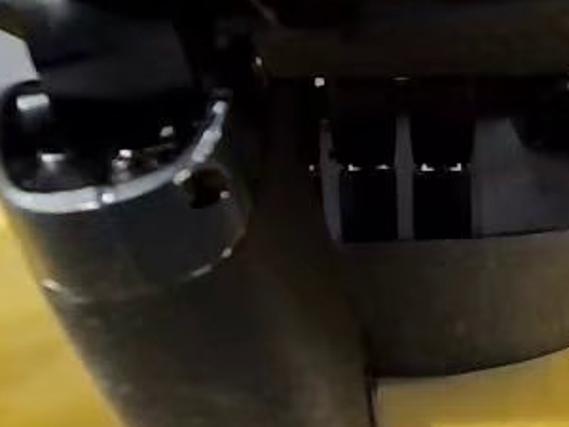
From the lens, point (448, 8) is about 61 mm away.
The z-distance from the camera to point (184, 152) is 55 mm.
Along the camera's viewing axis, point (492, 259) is 98 mm out.
